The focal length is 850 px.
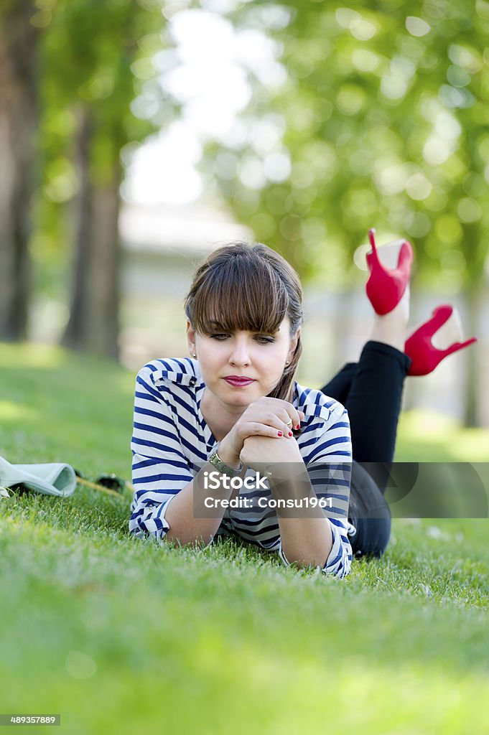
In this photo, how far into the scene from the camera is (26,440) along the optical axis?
4988 millimetres

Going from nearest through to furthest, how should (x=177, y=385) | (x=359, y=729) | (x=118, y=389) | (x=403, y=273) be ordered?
(x=359, y=729) < (x=177, y=385) < (x=403, y=273) < (x=118, y=389)

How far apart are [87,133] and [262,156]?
22.5ft

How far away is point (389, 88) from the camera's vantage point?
13898 mm

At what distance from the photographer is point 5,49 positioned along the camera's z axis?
496 inches

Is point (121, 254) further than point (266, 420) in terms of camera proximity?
Yes

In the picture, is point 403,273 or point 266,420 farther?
point 403,273

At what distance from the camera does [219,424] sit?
9.46 ft

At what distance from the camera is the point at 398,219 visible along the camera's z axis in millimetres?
19203

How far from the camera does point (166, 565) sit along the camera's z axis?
7.12 feet

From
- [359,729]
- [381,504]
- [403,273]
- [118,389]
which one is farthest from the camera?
[118,389]

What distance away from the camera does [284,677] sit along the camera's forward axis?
1486 millimetres

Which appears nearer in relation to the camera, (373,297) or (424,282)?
(373,297)

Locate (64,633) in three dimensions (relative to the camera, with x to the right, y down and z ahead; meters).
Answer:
(-0.33, 0.49, 1.56)

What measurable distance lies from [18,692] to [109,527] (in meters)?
1.54

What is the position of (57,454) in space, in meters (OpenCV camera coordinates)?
(-1.04, 0.48, 4.68)

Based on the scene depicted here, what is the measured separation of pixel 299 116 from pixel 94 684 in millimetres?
19914

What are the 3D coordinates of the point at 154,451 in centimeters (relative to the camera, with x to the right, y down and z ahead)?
(-30, 28, 282)

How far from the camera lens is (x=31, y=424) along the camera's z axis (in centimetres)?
605

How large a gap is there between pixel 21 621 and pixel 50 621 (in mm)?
54

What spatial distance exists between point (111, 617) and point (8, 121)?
12571 millimetres

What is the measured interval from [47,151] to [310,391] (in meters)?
18.5

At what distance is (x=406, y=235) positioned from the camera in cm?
1875
